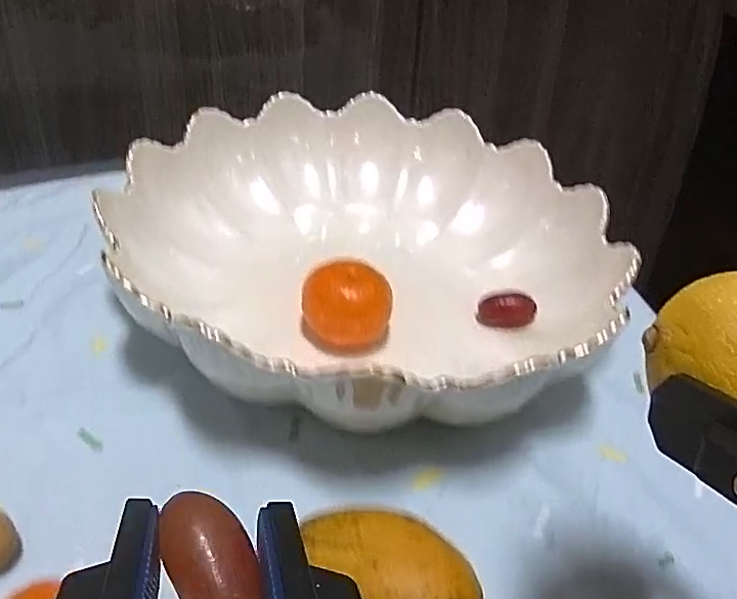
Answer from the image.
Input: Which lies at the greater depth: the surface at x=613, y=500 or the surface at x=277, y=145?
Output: Of the two, the surface at x=613, y=500 and the surface at x=277, y=145, the farther is the surface at x=277, y=145.
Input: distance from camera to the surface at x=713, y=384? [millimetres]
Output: In camera coordinates, the surface at x=713, y=384 has a depth of 128 millimetres.
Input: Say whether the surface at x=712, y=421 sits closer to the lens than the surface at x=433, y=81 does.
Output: Yes.
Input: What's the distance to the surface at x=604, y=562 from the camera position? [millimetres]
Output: Looking through the camera, the surface at x=604, y=562 is about 239 millimetres away.
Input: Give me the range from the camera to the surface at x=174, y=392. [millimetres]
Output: Along the camera's viewing axis, the surface at x=174, y=392 is 287 millimetres out.
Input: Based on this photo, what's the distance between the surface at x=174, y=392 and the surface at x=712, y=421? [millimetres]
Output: The Euclidean distance from the surface at x=174, y=392 to the surface at x=712, y=421 measures 238 millimetres.
